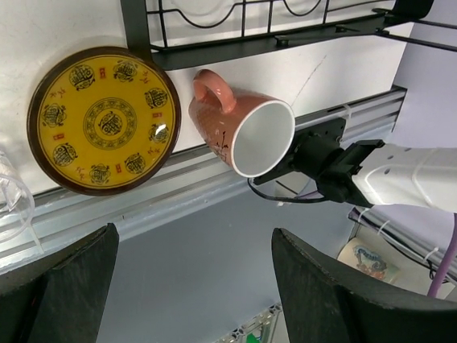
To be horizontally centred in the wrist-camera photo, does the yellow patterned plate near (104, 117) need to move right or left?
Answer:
right
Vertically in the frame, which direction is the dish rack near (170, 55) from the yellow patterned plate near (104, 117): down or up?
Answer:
up
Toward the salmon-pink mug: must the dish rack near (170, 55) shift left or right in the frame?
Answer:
right
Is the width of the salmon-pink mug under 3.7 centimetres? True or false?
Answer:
False
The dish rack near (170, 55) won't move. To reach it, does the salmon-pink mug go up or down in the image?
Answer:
up
